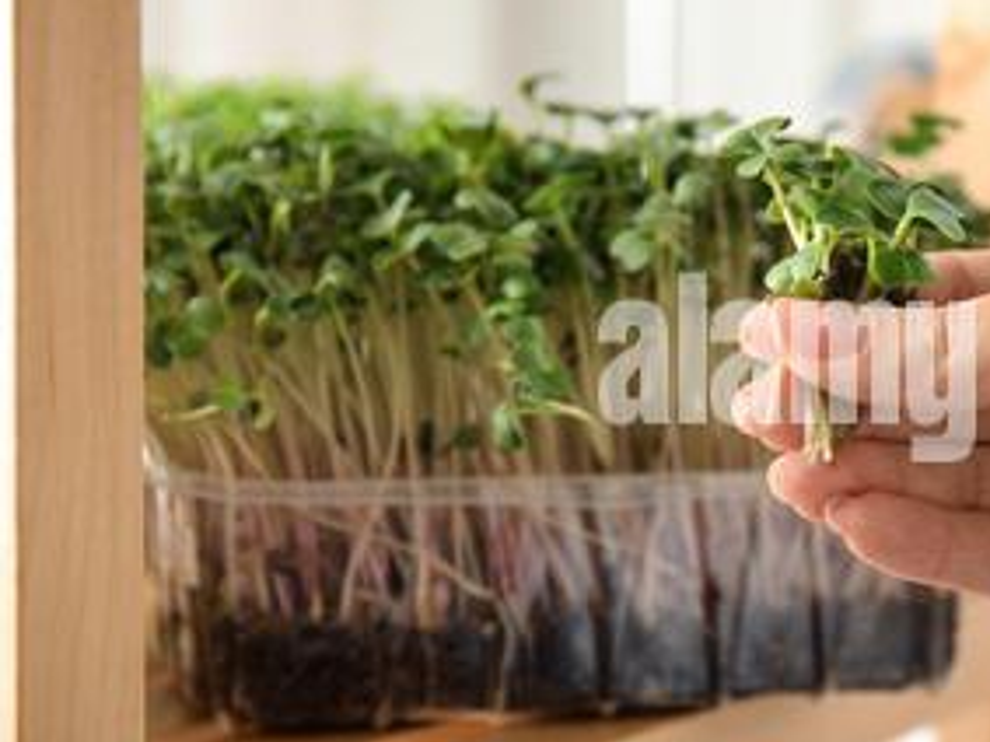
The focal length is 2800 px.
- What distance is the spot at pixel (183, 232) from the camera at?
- 20.4 inches
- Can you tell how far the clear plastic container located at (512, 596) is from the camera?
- 21.3 inches
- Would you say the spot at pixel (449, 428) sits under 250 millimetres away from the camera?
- nope
